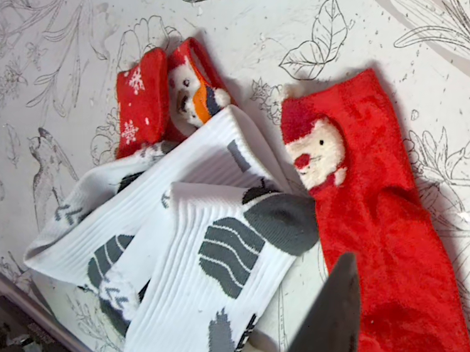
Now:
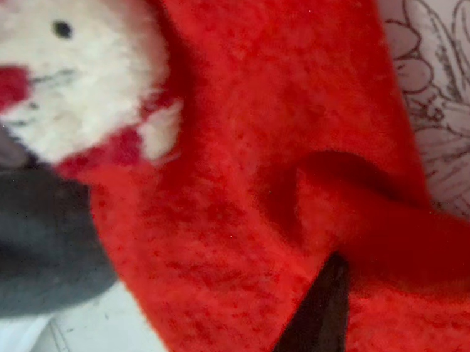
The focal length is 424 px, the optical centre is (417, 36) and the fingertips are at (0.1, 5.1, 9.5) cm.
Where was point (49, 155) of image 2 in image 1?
[308, 185]
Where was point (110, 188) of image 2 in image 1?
[323, 199]
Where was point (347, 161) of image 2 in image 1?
[393, 187]
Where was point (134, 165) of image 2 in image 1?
[331, 187]
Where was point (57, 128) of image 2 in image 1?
[312, 175]
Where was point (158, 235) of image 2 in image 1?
[334, 216]
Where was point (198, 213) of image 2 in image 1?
[347, 209]
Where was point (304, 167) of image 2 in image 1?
[381, 191]
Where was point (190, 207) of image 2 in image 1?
[344, 209]
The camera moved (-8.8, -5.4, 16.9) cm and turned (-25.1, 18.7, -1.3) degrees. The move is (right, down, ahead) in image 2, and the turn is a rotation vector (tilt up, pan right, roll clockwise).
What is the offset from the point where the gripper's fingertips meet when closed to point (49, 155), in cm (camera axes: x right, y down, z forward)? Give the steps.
In image 1: (308, 185)
Lens distortion: small, but non-square pixels can throw off triangulation
Depth by eye ≈ 8.7 cm
Right of the camera ≈ -7.6 cm
Down from the camera ≈ 2.3 cm
From the fingertips = (right, down, depth) − fingertips = (-7.6, 2.3, 8.7) − (0.1, 5.1, 9.5) = (-7.7, -2.8, -0.8) cm
Is that point where the fingertips would close? no
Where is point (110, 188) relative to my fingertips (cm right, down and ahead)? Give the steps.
In image 1: (323, 199)
Lens distortion: small, but non-square pixels can throw off triangulation
Depth by eye ≈ 8.9 cm
Right of the camera ≈ -6.5 cm
Down from the camera ≈ 3.0 cm
From the fingertips = (right, down, depth) − fingertips = (-6.5, 3.0, 8.9) − (0.1, 5.1, 9.5) = (-6.6, -2.1, -0.6) cm
Is that point where the fingertips would close? no
